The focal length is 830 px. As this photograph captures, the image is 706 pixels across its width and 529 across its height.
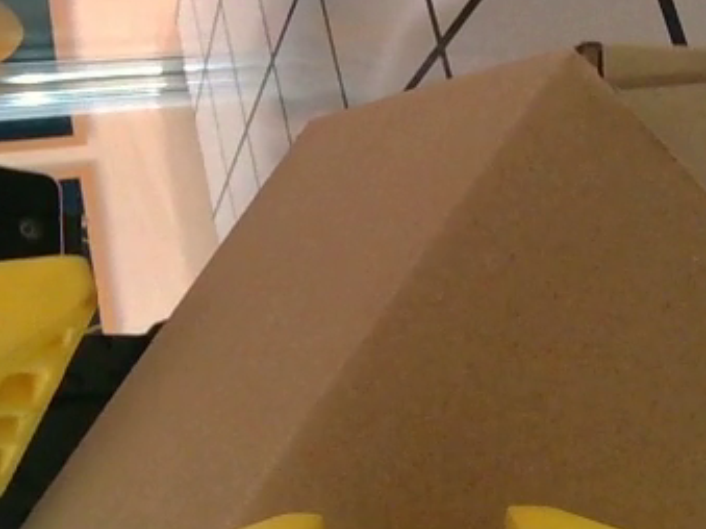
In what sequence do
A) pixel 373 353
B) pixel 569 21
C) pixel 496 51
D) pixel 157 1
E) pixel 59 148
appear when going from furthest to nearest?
pixel 59 148, pixel 157 1, pixel 496 51, pixel 569 21, pixel 373 353

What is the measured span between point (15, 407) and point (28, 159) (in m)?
0.69

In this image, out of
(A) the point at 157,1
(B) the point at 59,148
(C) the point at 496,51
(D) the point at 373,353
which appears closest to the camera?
(D) the point at 373,353

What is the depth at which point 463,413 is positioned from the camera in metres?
0.10

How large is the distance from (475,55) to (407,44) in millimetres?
54

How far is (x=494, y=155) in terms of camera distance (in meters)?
0.11

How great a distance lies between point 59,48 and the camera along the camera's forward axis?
0.80 m

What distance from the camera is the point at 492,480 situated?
10.4 centimetres

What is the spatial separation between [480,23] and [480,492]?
0.562 ft

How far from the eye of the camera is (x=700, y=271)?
0.370 ft

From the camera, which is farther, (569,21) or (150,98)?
(150,98)

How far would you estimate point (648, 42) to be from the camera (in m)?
0.17

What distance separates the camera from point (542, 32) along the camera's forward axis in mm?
211

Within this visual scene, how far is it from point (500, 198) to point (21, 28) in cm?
75.4

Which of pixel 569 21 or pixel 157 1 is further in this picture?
pixel 157 1

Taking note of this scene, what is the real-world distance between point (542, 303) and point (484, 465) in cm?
2.2

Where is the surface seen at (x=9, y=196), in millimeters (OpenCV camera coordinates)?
(-118, -23, 289)

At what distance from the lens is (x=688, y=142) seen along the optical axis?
11.8 centimetres

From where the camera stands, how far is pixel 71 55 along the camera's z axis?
2.682 ft

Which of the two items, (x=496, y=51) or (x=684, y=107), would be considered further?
(x=496, y=51)

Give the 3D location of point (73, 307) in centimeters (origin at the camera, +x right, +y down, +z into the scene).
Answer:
(-6.6, 1.0, 19.8)

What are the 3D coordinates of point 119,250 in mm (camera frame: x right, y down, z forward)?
(-230, -14, 827)
